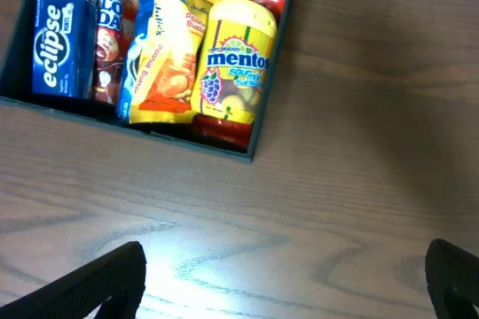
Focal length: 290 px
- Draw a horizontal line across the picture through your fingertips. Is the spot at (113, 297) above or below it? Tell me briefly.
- In the picture, the spot at (113, 297) is below the fingertips.
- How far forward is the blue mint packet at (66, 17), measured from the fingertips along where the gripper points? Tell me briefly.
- Looks like 17.3 centimeters.
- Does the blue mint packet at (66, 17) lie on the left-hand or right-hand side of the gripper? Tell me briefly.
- From what I can see, left.
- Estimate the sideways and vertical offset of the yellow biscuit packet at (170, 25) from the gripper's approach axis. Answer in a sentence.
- To center the yellow biscuit packet at (170, 25) on the tool axis, the gripper moves 8.4 centimeters left and 7.3 centimeters up.
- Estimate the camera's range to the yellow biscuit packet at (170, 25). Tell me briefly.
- About 21.4 centimeters.
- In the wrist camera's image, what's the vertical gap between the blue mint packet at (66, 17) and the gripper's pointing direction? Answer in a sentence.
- Shift 7.9 centimeters up to line up.
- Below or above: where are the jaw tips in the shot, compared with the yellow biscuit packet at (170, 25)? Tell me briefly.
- In the shot, the jaw tips are below the yellow biscuit packet at (170, 25).
